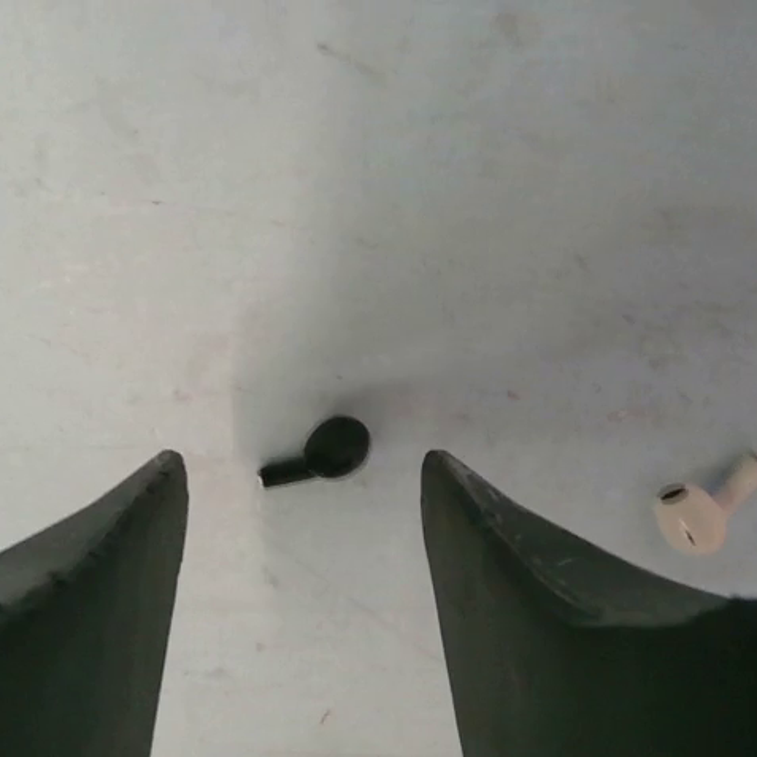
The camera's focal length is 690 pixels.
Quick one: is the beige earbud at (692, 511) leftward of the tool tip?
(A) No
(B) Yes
A

